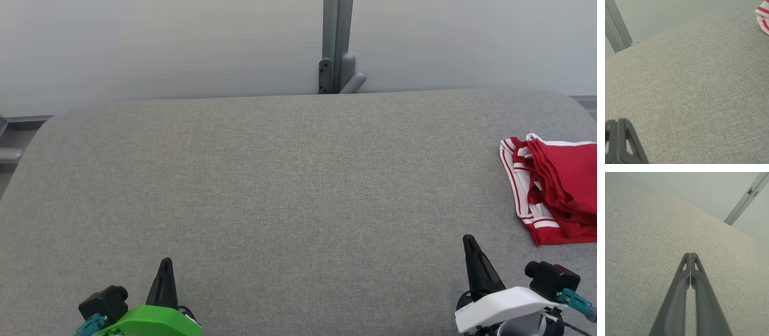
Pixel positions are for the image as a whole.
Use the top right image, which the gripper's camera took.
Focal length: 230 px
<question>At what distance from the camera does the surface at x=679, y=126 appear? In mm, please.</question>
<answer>239 millimeters</answer>
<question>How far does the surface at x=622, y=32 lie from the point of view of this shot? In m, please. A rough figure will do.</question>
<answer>0.76 meters</answer>
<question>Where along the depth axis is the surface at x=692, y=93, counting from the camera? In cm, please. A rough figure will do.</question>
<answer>27 centimeters</answer>
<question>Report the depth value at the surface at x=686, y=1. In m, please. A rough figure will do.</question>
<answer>0.76 meters</answer>
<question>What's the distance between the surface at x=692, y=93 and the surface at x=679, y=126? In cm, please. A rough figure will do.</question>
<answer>5 centimeters</answer>
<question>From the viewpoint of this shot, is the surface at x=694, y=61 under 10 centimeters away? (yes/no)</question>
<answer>no</answer>
